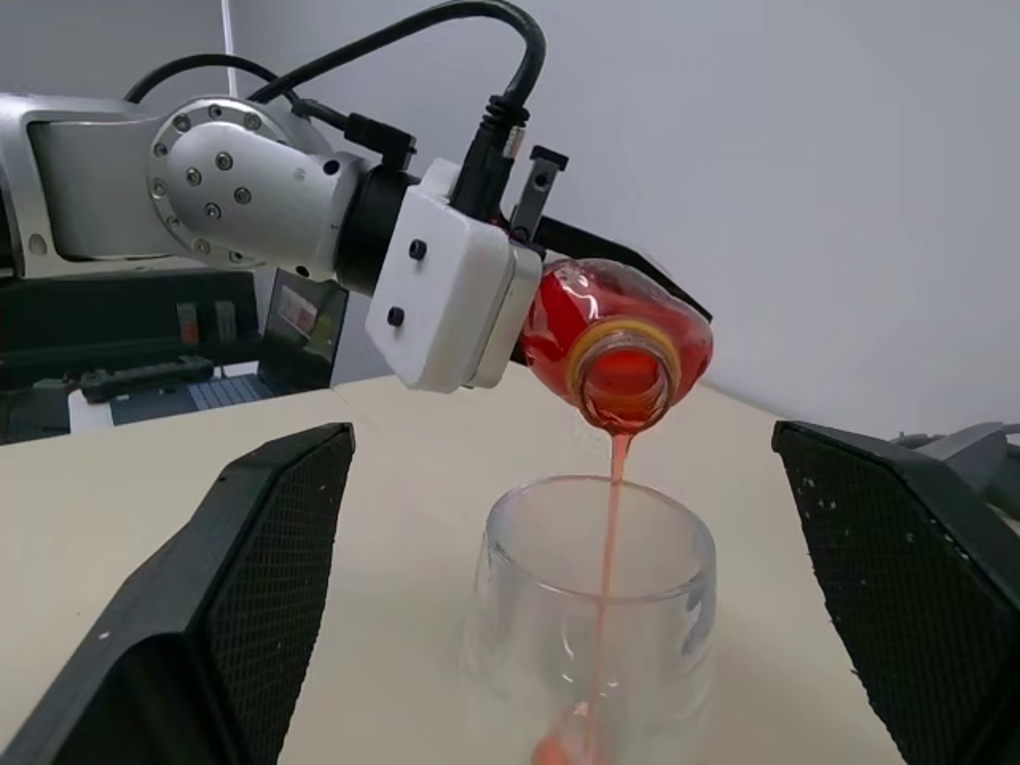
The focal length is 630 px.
- How much jaw opening does the tipped bottle require? Roughly is fine. Use a full sentence.
- Edge to edge, the tipped bottle spans 5cm.
- From where this photo was taken, how far away is the tipped bottle? Roughly is fine. Use a full sentence.
- From the look of it, the tipped bottle is 17cm from the camera.
